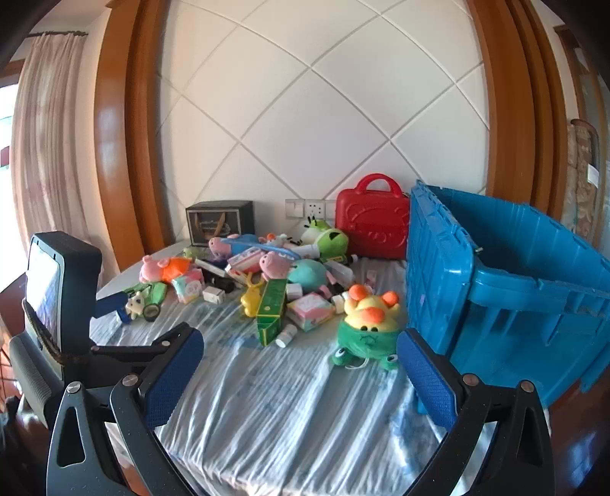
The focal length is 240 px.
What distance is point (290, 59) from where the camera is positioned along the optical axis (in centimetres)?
67.4

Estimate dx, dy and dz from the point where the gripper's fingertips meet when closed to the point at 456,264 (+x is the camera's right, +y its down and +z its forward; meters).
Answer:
(0.137, -0.033, 0.047)

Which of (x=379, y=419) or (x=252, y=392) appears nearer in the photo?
(x=379, y=419)

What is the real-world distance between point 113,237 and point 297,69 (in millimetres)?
1232

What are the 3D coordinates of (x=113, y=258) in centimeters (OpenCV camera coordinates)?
(-129.0, -1.5, 124.4)

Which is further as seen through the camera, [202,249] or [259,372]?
[202,249]

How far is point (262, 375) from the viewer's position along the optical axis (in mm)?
405

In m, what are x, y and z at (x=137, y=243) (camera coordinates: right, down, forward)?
(-0.825, -0.084, 0.985)

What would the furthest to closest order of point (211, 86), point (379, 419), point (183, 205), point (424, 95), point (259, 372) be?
point (183, 205), point (211, 86), point (424, 95), point (259, 372), point (379, 419)

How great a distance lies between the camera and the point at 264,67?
27.63 inches

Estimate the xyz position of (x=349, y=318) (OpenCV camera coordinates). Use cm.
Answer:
(9.6, 11.4, 44.7)

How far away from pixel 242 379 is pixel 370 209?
62.1 cm

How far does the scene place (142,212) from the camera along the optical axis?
3.105 feet

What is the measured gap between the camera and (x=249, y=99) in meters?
0.773

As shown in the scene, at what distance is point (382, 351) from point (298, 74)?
950 mm

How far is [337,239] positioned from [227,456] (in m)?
0.644

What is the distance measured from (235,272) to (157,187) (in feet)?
2.195

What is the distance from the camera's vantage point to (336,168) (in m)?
0.855

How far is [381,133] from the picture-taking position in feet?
2.503

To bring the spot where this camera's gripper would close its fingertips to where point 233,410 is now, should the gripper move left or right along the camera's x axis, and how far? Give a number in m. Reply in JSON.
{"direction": "left", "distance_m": 0.116}

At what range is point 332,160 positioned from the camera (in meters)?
0.842

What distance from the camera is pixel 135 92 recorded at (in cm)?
67.4

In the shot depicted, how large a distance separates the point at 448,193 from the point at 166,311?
88.6 cm

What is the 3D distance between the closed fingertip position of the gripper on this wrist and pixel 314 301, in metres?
0.415

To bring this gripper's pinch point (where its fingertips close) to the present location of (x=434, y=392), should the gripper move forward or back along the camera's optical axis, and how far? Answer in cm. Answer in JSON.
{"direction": "back", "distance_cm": 5.8}

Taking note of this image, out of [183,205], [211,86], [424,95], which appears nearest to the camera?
[424,95]
